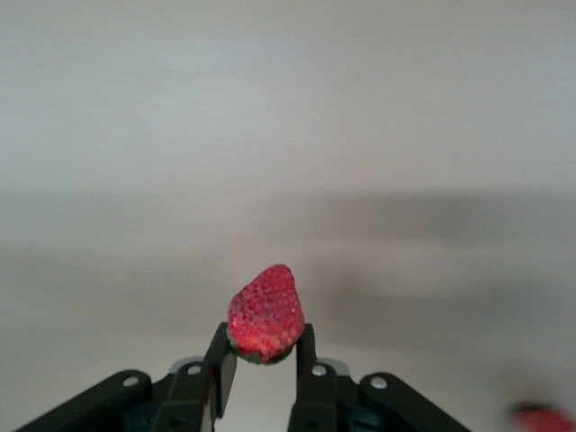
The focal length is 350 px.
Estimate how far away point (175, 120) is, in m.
0.228
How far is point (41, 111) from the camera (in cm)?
23.8
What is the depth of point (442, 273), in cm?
22.4
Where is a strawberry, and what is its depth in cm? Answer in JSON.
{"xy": [265, 312], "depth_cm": 13.8}
